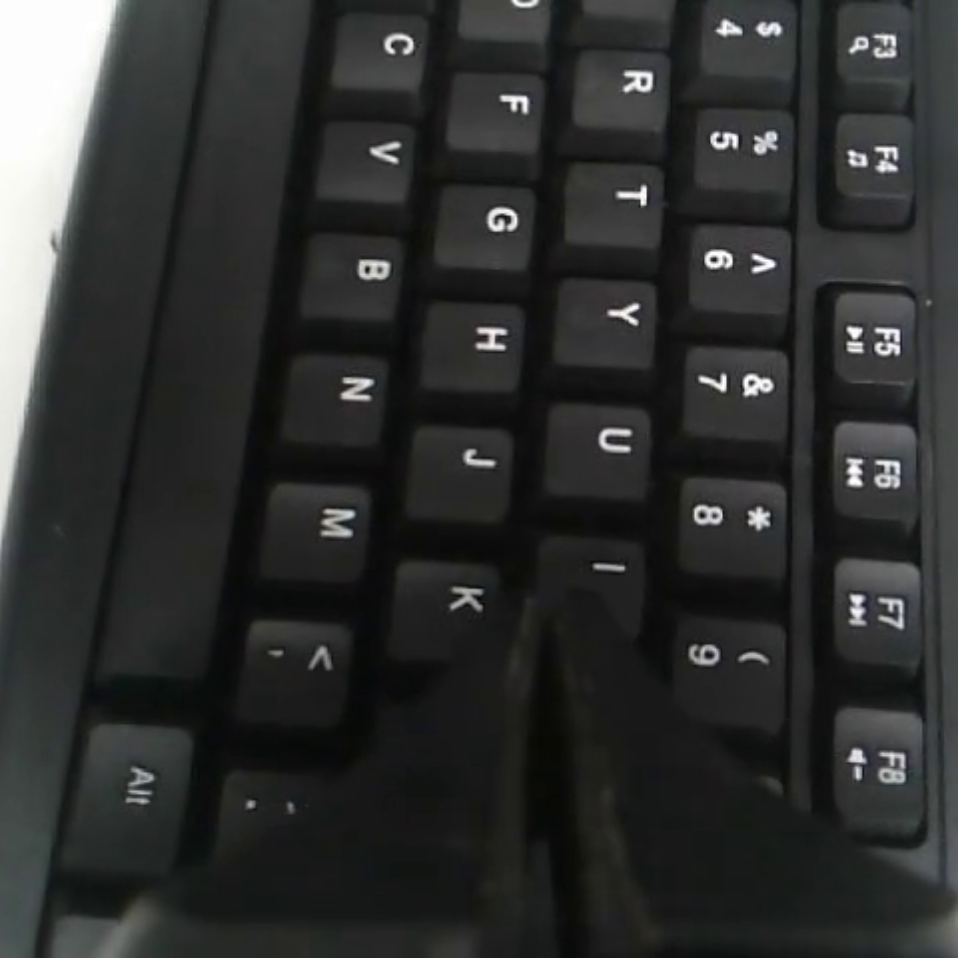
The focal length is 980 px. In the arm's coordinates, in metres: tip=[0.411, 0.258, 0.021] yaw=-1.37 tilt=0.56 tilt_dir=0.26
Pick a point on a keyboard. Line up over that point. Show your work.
Keyboard: pixel (460, 304)
Going straight down, the gripper lands at: (544, 708)
Error right in the image: about -0.013 m
Error up in the image: about 0.058 m
Image right, in the arm's axes = (cos(yaw), sin(yaw)) = (cos(-1.37), sin(-1.37)) = (0.199, -0.980)
Image up, in the arm's axes = (-sin(yaw), cos(yaw)) = (0.980, 0.199)
Move = error right * image right + error up * image up = -0.013 * (0.199, -0.980) + 0.058 * (0.980, 0.199) = (0.054, 0.024) m
Goal = tip + move = (0.411, 0.258) + (0.054, 0.024) = (0.465, 0.282) m
Length of the move = sqrt(0.054^2 + 0.024^2) = 0.059 m
Already lined up (within 0.02 m)? 0.059 >= 0.02, so no
